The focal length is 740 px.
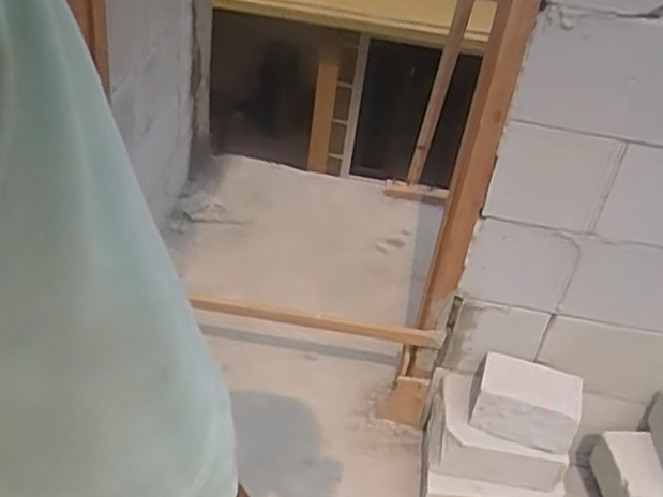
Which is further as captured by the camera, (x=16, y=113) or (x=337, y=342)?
(x=337, y=342)

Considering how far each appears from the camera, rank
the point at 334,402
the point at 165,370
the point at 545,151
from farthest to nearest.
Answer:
the point at 334,402
the point at 545,151
the point at 165,370

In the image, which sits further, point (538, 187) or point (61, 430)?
point (538, 187)

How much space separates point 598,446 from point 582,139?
0.689 meters

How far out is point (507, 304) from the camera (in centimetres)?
151.3

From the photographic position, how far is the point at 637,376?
154.8 centimetres

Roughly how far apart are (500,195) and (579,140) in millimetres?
168

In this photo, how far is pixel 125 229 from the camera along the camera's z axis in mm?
231

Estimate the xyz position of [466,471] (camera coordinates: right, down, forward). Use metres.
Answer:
(0.273, 0.451, 1.501)

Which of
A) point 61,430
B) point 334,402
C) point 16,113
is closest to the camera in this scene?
point 16,113

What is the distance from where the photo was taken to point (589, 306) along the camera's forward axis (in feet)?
4.910

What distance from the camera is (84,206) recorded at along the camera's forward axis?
0.709ft

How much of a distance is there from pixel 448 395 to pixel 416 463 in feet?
0.527

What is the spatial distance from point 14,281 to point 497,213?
1259 mm

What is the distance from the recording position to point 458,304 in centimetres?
151.9

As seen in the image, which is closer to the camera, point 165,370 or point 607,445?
point 165,370

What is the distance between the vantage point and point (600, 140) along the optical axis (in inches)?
50.63

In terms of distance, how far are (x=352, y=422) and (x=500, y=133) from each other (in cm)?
79.9

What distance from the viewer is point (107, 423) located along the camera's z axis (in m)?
0.230

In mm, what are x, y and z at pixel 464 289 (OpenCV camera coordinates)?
(268, 83, 1499)

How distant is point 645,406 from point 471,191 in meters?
0.633

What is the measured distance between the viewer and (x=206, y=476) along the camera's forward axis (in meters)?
0.259

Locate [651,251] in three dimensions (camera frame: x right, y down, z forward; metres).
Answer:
(0.602, 0.005, 1.398)
